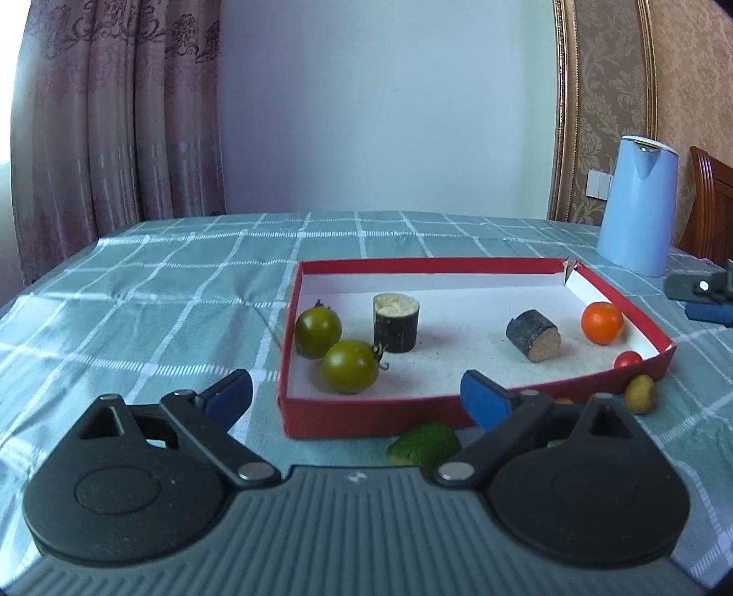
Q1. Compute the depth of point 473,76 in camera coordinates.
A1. Point 473,76 sits about 93.0 cm away.

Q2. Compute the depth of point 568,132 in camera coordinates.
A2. Point 568,132 sits about 83.7 cm away.

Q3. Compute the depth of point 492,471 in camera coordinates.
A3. Point 492,471 sits about 6.1 cm away.

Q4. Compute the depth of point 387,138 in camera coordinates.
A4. Point 387,138 sits about 108.8 cm away.

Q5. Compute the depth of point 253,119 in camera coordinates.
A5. Point 253,119 sits about 113.7 cm away.

